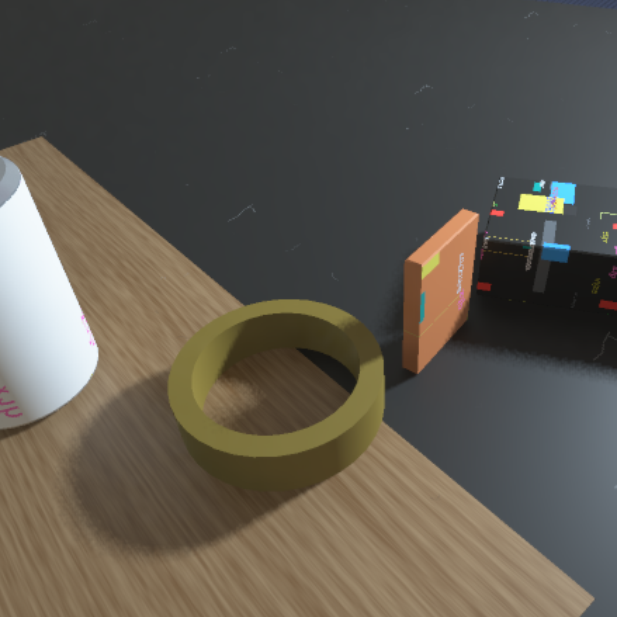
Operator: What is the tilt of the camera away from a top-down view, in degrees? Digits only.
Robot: 50
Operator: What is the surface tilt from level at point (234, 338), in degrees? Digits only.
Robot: 90
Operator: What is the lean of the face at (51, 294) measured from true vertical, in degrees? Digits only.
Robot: 0
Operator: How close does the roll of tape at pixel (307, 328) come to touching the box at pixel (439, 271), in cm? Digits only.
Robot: 1.4
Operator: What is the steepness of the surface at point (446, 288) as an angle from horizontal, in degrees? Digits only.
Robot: 90
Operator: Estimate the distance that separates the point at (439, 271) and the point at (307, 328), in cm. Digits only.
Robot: 7.4
